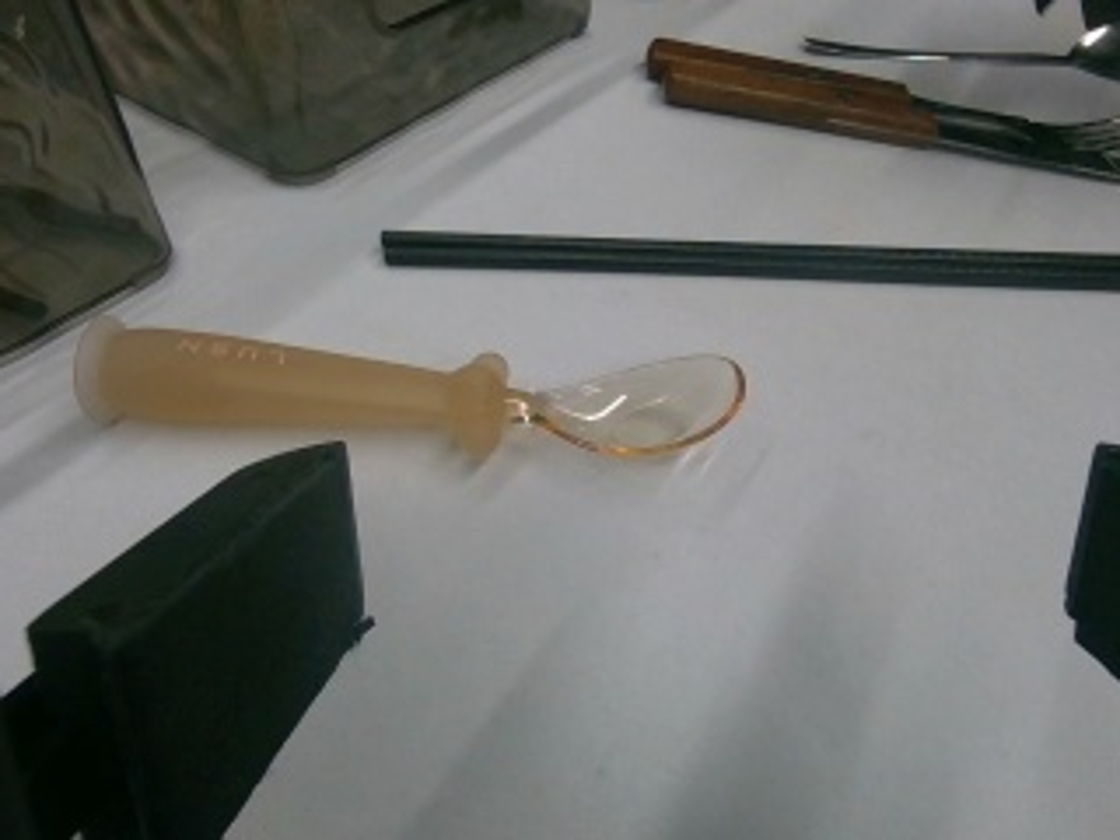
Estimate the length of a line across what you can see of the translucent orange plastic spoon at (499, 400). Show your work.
True span ≈ 13.0 cm
Endpoints: (77, 371), (730, 416)
Span in pixels = √((730 - 77)² + (416 - 371)²) = 655 px
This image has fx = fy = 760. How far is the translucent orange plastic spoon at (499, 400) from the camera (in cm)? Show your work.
Distance = focal length · true span / span in pixels = 760 · 13.0 / 655 = 15.1 cm
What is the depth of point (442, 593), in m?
0.136
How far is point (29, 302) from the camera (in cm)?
15.4
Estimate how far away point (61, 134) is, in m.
0.145
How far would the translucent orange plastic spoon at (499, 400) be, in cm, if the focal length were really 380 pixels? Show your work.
Distance = focal length · true span / span in pixels = 380 · 13.0 / 655 = 7.5 cm
